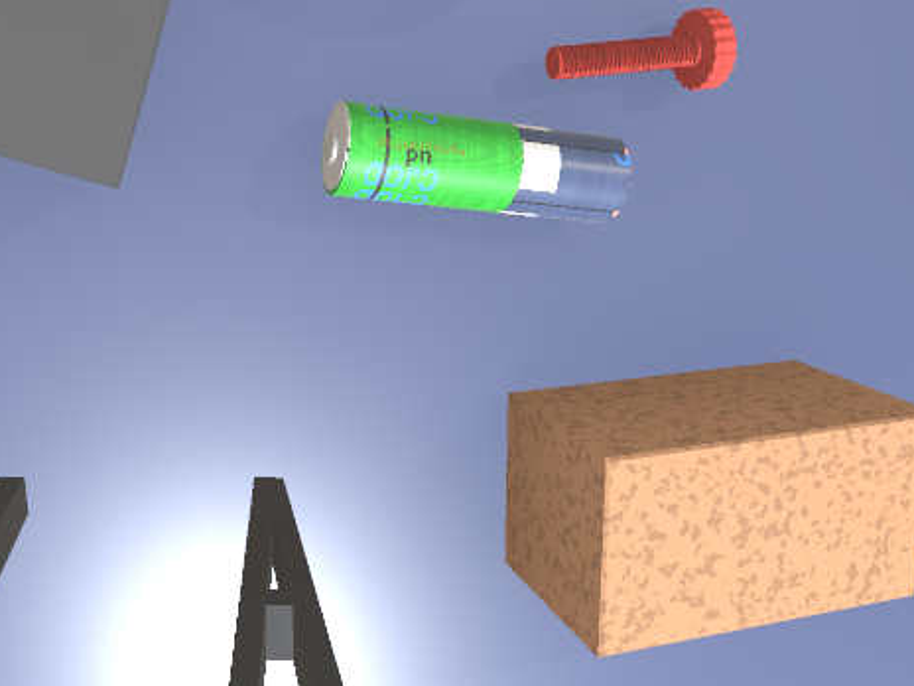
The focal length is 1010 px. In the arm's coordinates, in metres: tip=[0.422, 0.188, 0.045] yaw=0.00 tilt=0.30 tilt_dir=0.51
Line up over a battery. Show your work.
Battery: pixel (473, 164)
Spot straight below the gripper: (99, 329)
Error right in the image ≈ 0.082 m
Error up in the image ≈ 0.038 m
Image right, in the arm's axes = (cos(yaw), sin(yaw)) = (cos(0.00), sin(0.00)) = (1.000, 0.000)
Image up, in the arm's axes = (-sin(yaw), cos(yaw)) = (0.000, 1.000)
Move = error right × image right + error up × image up = 0.082 × (1.000, 0.000) + 0.038 × (0.000, 1.000) = (0.082, 0.038) m
Goal = tip + move = (0.422, 0.188) + (0.082, 0.038) = (0.504, 0.226) m
Distance to move = √(0.082² + 0.038²) = 0.090 m
Lined up before the move (within 0.02 m)? 0.090 ≥ 0.02, so no
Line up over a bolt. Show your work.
Bolt: pixel (684, 52)
Spot straight below the gripper: (99, 329)
Error right in the image ≈ 0.139 m
Error up in the image ≈ 0.064 m
Image right, in the arm's axes = (cos(yaw), sin(yaw)) = (cos(0.00), sin(0.00)) = (1.000, 0.000)
Image up, in the arm's axes = (-sin(yaw), cos(yaw)) = (0.000, 1.000)
Move = error right × image right + error up × image up = 0.139 × (1.000, 0.000) + 0.064 × (0.000, 1.000) = (0.139, 0.064) m
Goal = tip + move = (0.422, 0.188) + (0.139, 0.064) = (0.561, 0.252) m
Distance to move = √(0.139² + 0.064²) = 0.153 m
Lined up before the move (within 0.02 m)? 0.153 ≥ 0.02, so no
